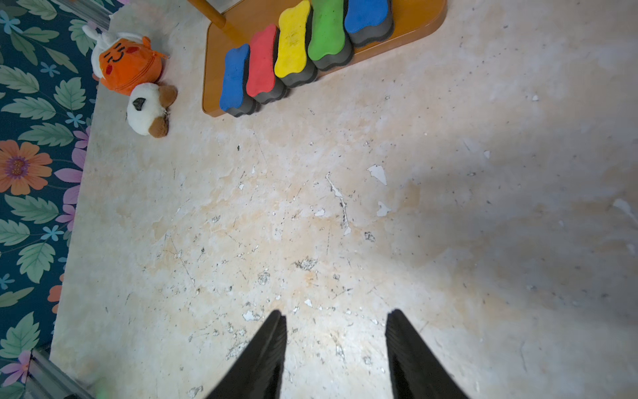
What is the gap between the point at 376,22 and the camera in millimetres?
175

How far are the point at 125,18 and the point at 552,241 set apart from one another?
79.7 centimetres

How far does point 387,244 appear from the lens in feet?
0.584

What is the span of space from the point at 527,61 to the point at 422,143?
8.1 cm

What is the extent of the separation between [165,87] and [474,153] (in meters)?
0.427

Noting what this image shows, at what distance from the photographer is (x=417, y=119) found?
180mm

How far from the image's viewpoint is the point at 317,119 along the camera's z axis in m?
0.224

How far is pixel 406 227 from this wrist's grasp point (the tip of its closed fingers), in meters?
0.102

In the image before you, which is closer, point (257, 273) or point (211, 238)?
point (257, 273)

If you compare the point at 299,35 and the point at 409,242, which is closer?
the point at 409,242

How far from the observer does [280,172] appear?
23.7 cm

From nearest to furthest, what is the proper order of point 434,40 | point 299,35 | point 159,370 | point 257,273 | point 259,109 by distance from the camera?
1. point 434,40
2. point 299,35
3. point 257,273
4. point 259,109
5. point 159,370

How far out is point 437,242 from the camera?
0.163 metres

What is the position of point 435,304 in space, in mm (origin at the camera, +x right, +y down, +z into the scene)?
(76, 73, 158)

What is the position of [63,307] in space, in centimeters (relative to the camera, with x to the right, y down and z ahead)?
(-52.6, 20.9, 44.3)

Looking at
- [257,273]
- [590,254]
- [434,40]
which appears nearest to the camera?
[590,254]

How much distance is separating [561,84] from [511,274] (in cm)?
11.7

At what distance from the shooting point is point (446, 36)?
17.7 cm

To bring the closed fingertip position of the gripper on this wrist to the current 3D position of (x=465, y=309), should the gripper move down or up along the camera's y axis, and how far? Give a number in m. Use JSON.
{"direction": "down", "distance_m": 0.021}

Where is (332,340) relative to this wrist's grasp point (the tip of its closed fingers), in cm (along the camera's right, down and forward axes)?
(0.3, 6.4, 9.3)

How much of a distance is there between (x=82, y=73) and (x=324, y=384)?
841mm

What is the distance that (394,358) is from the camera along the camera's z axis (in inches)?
3.25

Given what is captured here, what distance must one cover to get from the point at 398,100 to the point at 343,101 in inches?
2.05

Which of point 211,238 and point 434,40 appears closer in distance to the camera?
point 434,40

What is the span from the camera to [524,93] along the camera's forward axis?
15.0cm

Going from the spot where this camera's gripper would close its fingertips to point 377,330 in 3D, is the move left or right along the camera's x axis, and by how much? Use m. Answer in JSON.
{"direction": "right", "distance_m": 0.037}

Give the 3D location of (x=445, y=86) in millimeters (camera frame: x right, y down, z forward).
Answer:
(91, -78, 173)
